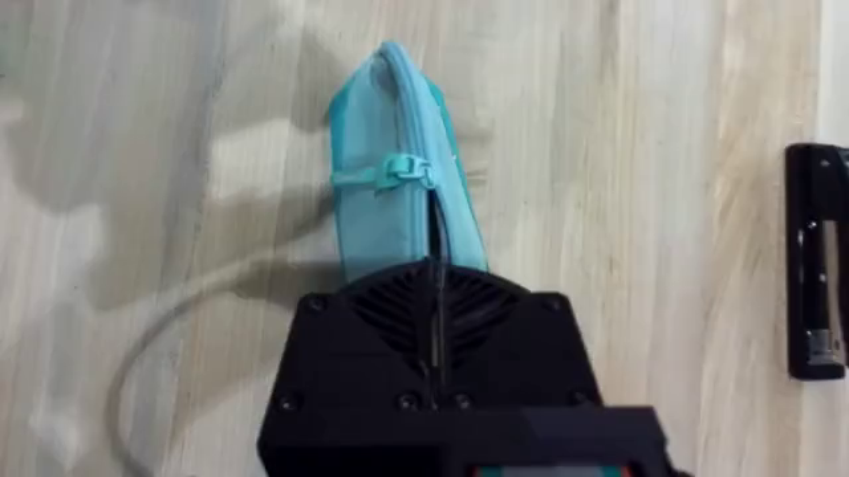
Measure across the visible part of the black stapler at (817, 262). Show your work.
Physical span ≈ 18.1 cm
Endpoints: (817, 143), (817, 379)
Apparent span = 379 − 143 = 236 px
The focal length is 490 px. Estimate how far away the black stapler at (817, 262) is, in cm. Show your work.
Distance from the camera = focal length × physical span ÷ apparent span = 490 × 18.1 ÷ 236 = 37.6 cm
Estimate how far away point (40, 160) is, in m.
0.290
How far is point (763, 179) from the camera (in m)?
0.384
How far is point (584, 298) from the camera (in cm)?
35.1
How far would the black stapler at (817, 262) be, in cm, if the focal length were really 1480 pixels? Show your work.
Distance from the camera = focal length × physical span ÷ apparent span = 1480 × 18.1 ÷ 236 = 113.5 cm
